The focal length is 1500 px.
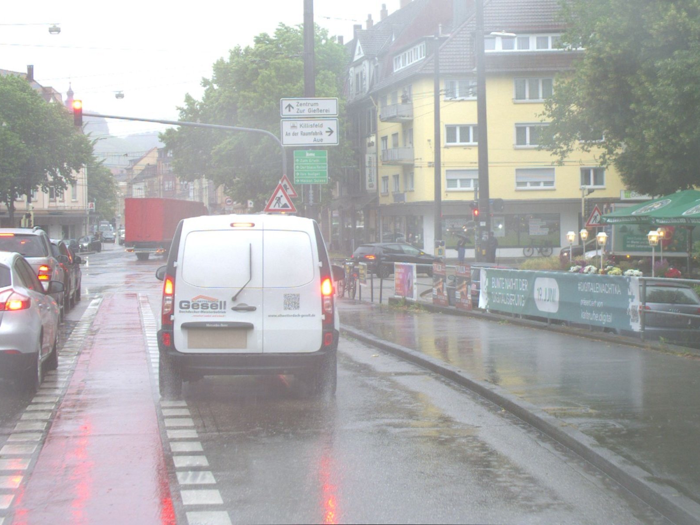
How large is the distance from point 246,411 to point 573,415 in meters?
3.18

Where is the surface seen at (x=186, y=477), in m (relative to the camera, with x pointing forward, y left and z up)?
(13.78, 1.50, -1.96)

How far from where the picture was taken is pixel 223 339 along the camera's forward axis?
13812 mm

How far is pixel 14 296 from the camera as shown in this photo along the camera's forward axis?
14.8 meters

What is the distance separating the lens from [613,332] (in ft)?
68.5

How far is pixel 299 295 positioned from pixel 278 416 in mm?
1129

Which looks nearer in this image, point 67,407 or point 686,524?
point 686,524

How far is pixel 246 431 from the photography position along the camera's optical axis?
13.8 meters

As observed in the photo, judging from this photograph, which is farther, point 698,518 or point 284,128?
point 284,128

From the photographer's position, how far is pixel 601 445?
10.6 meters

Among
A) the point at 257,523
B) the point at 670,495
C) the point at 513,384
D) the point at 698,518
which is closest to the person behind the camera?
the point at 698,518

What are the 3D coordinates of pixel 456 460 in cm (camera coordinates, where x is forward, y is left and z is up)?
(1050, -75, -138)

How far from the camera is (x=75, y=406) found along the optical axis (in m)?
13.9

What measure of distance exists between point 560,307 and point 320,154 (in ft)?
77.0

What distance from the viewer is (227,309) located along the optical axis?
1386 centimetres

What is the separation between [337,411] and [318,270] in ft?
4.30

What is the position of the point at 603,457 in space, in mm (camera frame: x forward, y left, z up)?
(10276, -1740, -1333)

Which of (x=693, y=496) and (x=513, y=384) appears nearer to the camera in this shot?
(x=693, y=496)

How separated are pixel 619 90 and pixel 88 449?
4009cm

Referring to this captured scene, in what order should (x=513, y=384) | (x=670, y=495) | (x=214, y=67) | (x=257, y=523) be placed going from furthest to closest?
(x=214, y=67)
(x=513, y=384)
(x=257, y=523)
(x=670, y=495)

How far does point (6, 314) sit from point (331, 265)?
3292 millimetres

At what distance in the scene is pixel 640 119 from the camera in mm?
49747

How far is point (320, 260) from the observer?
13909 millimetres
